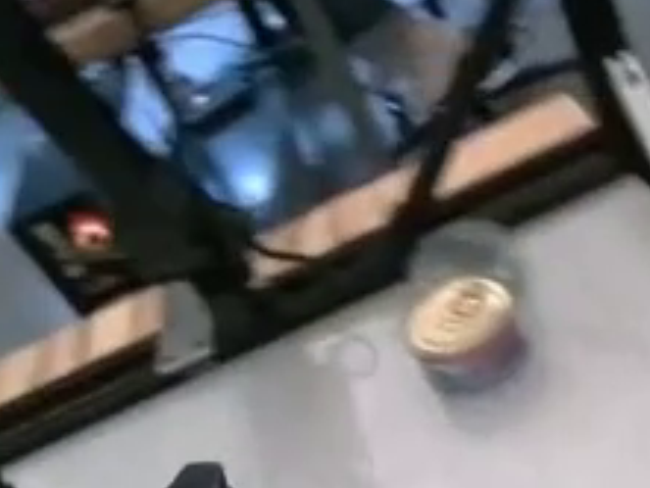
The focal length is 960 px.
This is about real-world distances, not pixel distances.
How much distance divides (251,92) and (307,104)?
21.0cm

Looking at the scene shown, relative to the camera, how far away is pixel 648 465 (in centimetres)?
55.9

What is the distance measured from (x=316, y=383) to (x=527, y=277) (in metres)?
0.191

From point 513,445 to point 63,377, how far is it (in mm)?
479

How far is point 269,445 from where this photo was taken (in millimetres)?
735

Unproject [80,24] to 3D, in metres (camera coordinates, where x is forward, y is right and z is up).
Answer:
(1.995, -0.472, 0.424)

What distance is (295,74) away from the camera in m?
3.278

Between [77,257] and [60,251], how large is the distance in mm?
43

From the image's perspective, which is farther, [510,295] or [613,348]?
[510,295]

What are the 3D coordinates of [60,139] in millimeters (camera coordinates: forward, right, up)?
(706, -183, 71)

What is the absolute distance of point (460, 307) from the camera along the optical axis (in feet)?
2.273

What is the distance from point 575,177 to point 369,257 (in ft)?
0.624

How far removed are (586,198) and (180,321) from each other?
37.8 centimetres

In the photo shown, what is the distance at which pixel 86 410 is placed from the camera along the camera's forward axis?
2.839ft

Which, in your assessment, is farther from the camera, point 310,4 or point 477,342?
point 310,4

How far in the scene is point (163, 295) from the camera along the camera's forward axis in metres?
0.939

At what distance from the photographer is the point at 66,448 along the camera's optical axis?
85.1 centimetres

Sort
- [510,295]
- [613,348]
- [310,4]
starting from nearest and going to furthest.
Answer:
[613,348]
[510,295]
[310,4]

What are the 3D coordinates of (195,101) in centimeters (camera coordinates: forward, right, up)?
(313.0, -39.5, 43.8)

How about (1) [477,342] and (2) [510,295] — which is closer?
(1) [477,342]

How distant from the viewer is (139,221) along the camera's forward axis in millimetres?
758

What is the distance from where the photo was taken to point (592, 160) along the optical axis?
2.697ft

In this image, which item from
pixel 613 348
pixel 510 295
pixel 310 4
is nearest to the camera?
pixel 613 348
